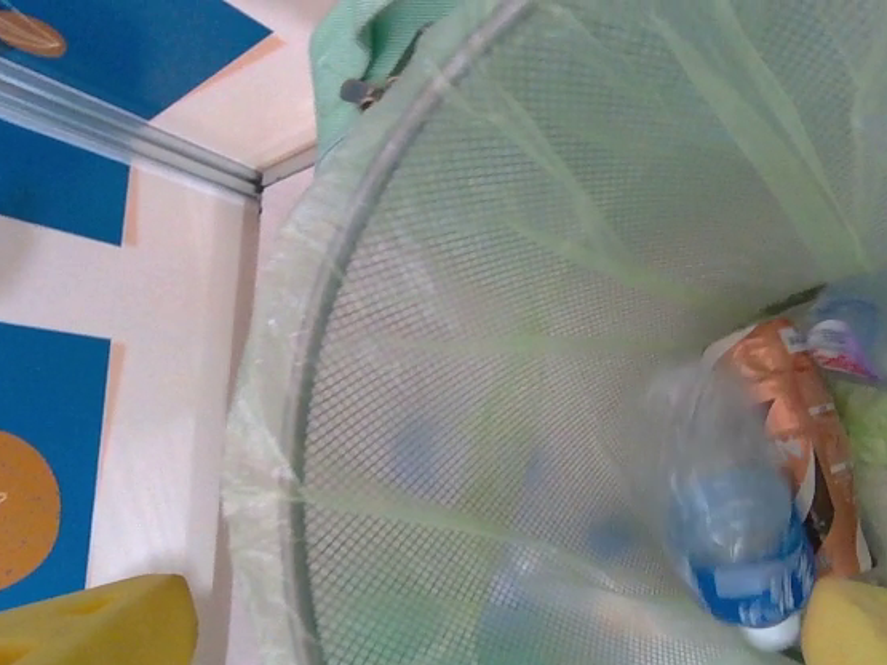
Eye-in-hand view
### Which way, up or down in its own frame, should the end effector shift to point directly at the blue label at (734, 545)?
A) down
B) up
A

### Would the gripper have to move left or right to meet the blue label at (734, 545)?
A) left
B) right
B

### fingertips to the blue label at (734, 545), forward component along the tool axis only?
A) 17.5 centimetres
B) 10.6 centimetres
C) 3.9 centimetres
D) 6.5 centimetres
A

